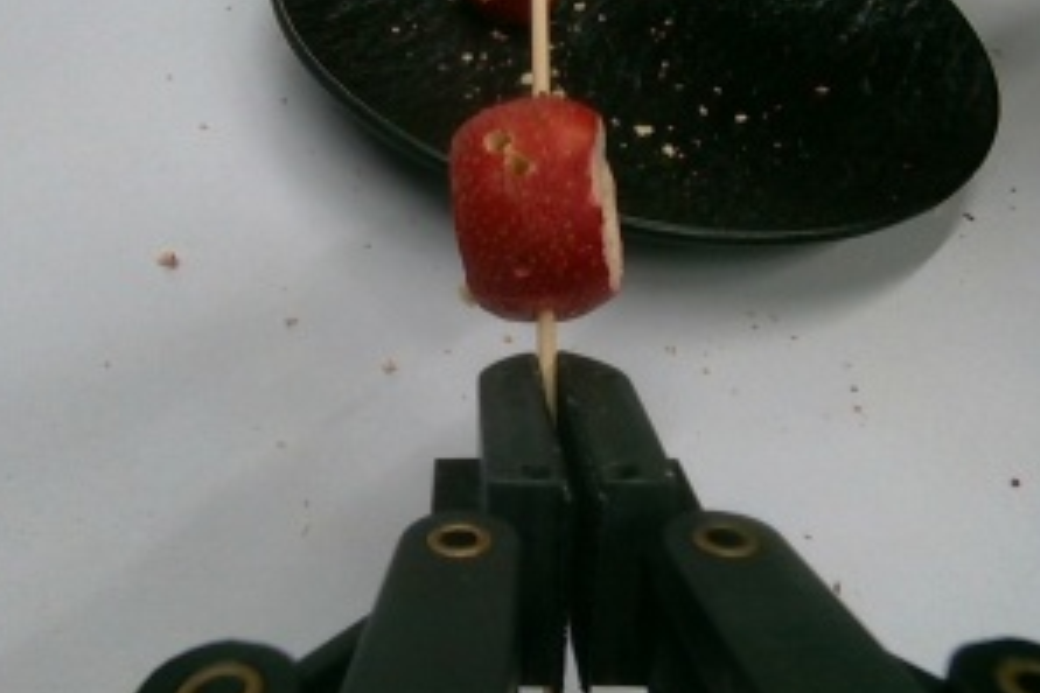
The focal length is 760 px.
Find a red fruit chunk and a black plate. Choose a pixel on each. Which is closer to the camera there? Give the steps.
Red fruit chunk: pixel (527, 166), depth ≈ 8.2 cm
Black plate: pixel (782, 71), depth ≈ 22.7 cm
Depths: 8.2 < 22.7
Closer: red fruit chunk
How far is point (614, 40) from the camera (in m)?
0.228
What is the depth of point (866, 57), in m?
0.230
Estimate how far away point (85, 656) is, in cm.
12.1
